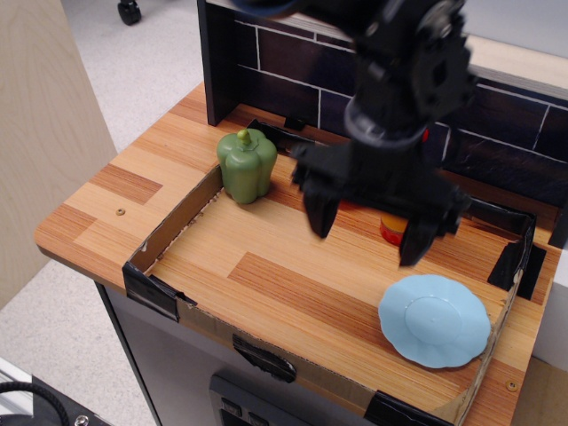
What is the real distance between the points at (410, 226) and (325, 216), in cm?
5.5
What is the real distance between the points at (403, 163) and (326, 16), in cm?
11.1
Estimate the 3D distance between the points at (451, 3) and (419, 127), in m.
0.071
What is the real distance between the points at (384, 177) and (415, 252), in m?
0.061
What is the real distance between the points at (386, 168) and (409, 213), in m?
0.044
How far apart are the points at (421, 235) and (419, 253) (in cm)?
1.9
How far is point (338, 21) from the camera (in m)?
0.179
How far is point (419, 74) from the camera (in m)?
0.212
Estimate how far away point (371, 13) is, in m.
0.181
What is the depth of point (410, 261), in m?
0.329
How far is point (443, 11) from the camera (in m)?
0.197
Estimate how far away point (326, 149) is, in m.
0.311
